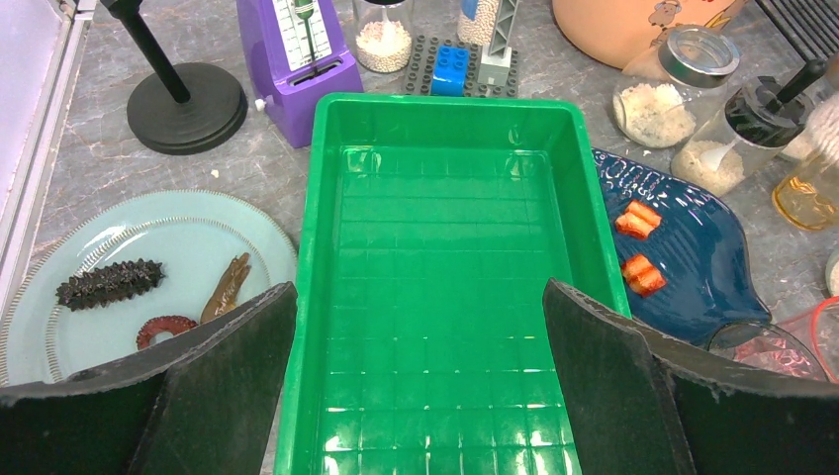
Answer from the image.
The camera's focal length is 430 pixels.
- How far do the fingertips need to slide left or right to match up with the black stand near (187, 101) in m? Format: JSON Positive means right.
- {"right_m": -0.238}
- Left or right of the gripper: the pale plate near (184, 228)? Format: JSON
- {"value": "left"}
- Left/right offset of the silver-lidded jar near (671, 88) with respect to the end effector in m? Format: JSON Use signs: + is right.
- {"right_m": 0.237}
